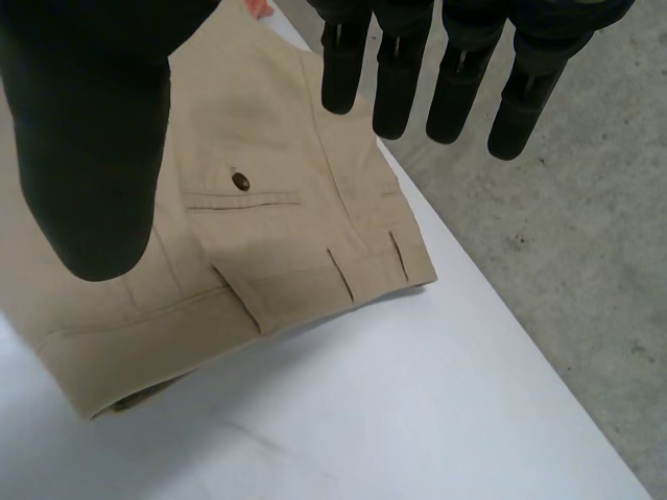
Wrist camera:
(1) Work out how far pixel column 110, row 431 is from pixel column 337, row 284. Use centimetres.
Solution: 19.0 centimeters
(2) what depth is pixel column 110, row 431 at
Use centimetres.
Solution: 18.2 centimeters
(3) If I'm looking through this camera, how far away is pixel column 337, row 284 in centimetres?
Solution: 33.3 centimeters
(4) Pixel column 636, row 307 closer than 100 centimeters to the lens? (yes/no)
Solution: Yes
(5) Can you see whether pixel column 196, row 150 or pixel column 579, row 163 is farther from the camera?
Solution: Pixel column 579, row 163
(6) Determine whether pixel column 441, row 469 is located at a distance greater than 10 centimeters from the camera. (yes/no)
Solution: Yes
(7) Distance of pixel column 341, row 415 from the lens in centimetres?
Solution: 27.4 centimeters
